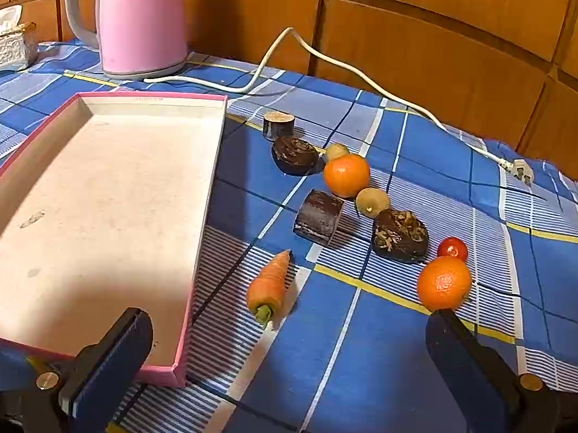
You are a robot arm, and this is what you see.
**Question:** After a quarter turn clockwise of the image, which of the carrot or the pink kettle lies closer to the right edge?
**Answer:** The pink kettle.

**Question:** Starting at the pink kettle and applying the offset to the carrot twice, on which side of the carrot do you land, right or left?
**Answer:** Right.

**Question:** Suppose the photo fades out column by column, beginning on the left. Is the pink kettle gone before the middle of the picture?
**Answer:** Yes.

**Question:** In a Cartesian frame with y pointing up over the image, would subtracting the y of the pink kettle from the y of the carrot give a negative or positive number?
**Answer:** Negative.

